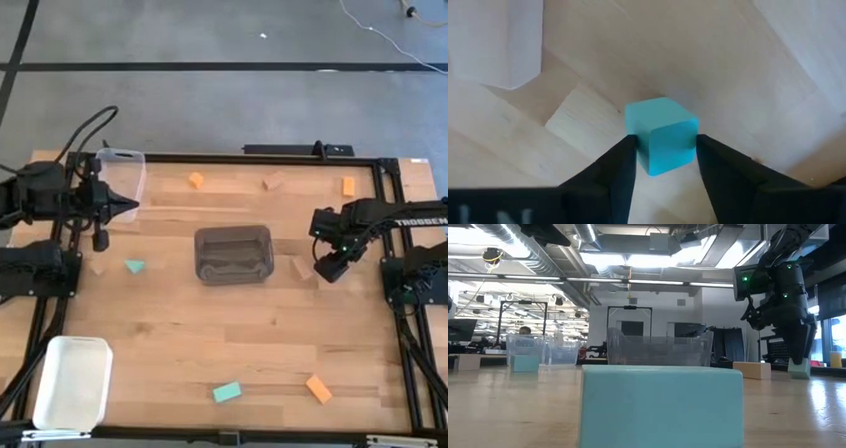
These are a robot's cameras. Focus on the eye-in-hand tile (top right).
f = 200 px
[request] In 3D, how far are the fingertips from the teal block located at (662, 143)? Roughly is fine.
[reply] 1 cm
